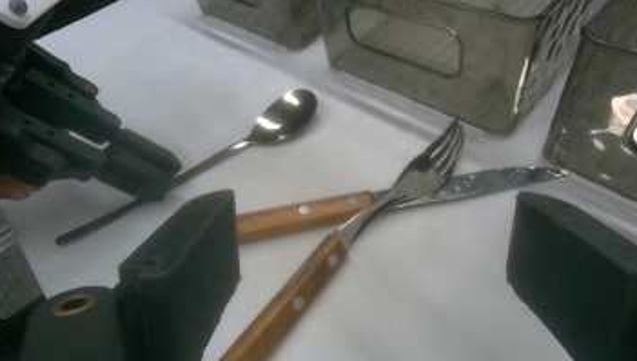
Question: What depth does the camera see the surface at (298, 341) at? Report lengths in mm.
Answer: Approximately 179 mm.

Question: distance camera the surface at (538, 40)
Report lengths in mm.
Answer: Approximately 186 mm.

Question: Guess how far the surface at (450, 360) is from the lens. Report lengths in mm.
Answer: Approximately 162 mm.

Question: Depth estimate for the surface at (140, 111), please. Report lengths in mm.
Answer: Approximately 319 mm.

